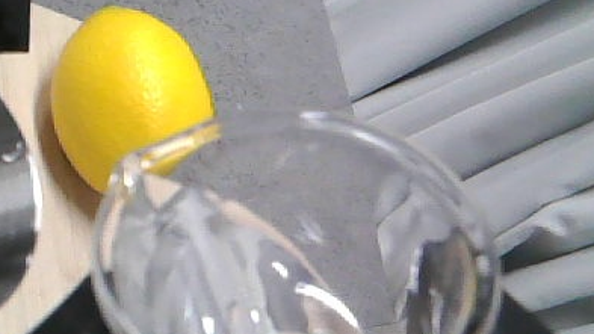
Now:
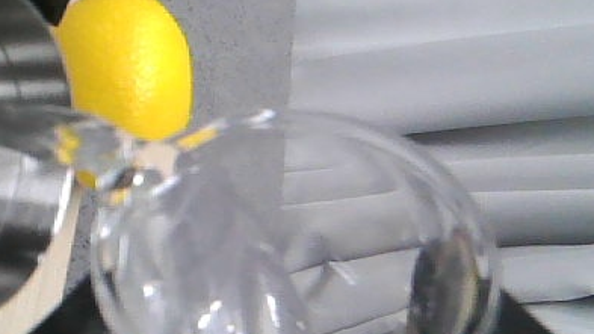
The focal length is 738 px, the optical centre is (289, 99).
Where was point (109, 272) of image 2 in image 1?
on the gripper
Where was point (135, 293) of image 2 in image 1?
moved
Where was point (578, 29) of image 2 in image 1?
out of view
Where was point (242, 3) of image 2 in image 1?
out of view
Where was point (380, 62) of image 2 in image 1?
out of view
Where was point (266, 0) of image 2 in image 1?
out of view
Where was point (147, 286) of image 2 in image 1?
moved
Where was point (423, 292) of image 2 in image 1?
on the gripper
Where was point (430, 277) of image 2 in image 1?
on the gripper
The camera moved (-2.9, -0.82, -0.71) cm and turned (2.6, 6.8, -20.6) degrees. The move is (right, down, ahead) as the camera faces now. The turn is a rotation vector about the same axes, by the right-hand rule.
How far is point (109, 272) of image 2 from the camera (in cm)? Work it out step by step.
Match in image 1: it moves with the camera, so can't triangulate
Depth by eye ~ 10.1 cm
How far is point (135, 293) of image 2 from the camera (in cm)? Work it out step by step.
Match in image 1: it moved, so can't triangulate
Depth by eye ~ 10.3 cm
